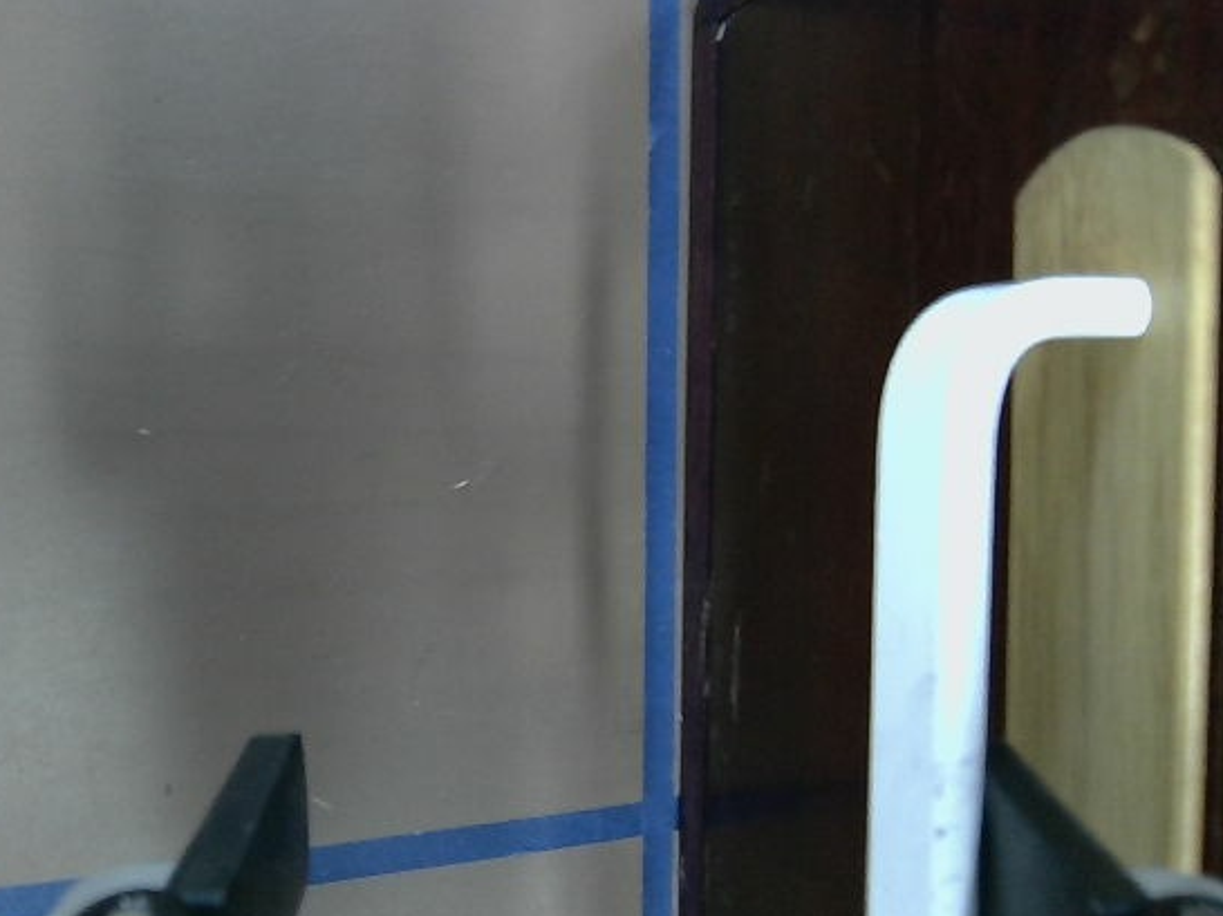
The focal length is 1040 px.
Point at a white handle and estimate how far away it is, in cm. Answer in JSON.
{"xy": [959, 352], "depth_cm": 13.6}
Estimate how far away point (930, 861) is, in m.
0.131
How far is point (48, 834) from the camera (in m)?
0.244
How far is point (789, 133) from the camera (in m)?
0.245
